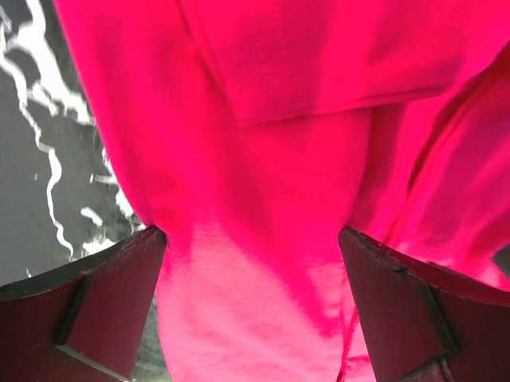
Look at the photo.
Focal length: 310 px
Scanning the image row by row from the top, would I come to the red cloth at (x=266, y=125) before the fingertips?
Yep.
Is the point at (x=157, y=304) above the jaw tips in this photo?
Nope.
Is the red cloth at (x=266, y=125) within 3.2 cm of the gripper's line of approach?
Nope.
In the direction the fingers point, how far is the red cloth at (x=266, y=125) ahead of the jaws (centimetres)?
Something like 1.2 cm.
